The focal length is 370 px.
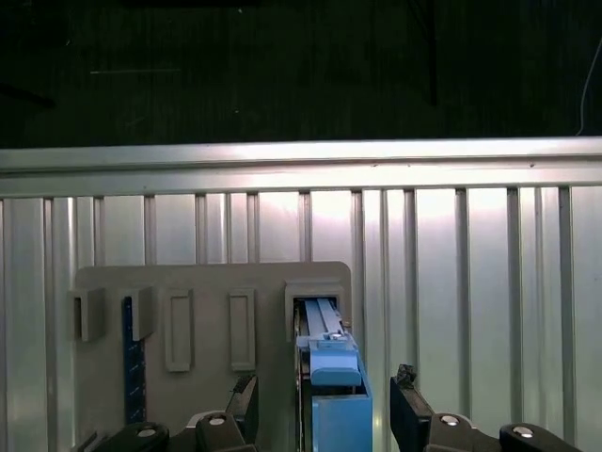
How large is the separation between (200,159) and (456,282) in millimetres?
215

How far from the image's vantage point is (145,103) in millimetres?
1084

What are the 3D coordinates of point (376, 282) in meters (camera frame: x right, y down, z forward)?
(0.058, 0.039, 0.283)

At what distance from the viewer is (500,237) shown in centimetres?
28.3

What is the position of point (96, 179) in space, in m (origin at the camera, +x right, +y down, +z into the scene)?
(-0.155, -0.039, 0.282)

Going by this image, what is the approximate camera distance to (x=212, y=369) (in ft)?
0.896

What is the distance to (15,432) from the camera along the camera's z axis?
283 mm

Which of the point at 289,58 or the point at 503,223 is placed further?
the point at 289,58

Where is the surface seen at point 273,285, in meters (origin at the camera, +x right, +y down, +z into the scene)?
(-0.019, 0.040, 0.275)

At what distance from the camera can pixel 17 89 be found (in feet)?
3.488

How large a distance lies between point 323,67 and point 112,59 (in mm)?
618

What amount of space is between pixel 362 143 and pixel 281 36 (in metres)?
0.949

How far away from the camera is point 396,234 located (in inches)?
11.15

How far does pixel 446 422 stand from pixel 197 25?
1220 mm

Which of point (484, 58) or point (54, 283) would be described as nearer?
point (54, 283)

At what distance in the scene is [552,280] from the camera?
0.282 m

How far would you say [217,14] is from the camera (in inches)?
42.51

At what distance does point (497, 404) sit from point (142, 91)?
114.3cm

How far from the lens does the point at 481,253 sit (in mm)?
283

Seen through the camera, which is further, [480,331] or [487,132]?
[487,132]

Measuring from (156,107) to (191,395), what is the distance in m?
1.002
